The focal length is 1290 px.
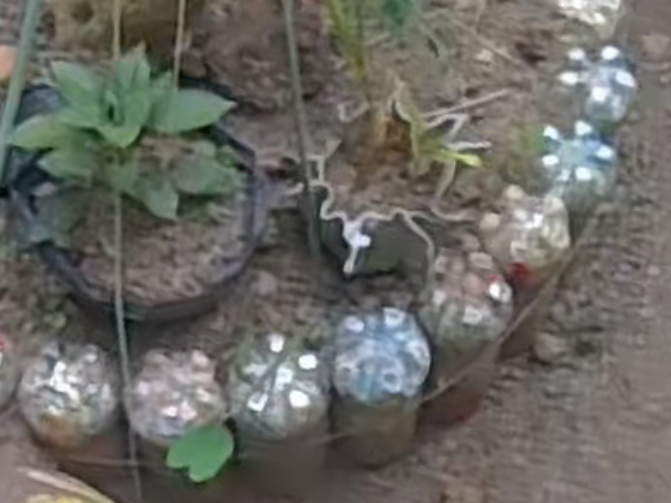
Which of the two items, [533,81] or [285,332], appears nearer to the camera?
[285,332]

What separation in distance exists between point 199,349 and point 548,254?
33.3cm

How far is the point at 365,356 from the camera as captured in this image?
1128 mm

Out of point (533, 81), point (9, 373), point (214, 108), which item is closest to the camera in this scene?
point (214, 108)

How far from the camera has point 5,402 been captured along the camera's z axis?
1.126 meters

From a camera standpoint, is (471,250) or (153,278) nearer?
(153,278)

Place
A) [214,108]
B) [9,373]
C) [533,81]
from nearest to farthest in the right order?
[214,108], [9,373], [533,81]

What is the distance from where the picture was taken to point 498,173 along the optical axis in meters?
1.210

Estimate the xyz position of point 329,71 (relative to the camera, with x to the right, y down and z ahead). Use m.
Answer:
(-0.006, -0.174, 1.237)

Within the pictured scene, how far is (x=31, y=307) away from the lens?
1.170 metres

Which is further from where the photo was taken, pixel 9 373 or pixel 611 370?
pixel 611 370

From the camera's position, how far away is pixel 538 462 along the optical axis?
132.8 cm

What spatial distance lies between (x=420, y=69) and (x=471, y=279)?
24.4 cm

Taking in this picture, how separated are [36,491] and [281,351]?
241mm

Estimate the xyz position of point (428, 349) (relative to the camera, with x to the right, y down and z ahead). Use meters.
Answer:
(0.082, 0.087, 1.151)

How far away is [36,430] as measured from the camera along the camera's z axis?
1115 millimetres

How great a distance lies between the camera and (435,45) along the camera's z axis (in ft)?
4.258

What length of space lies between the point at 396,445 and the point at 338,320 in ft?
0.613

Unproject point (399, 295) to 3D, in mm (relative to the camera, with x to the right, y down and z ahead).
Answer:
(58, 39, 1180)

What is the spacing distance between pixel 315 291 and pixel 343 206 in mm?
94

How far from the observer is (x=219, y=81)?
122.2 cm

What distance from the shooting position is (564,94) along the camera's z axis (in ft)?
4.142

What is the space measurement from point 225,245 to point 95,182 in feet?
0.399
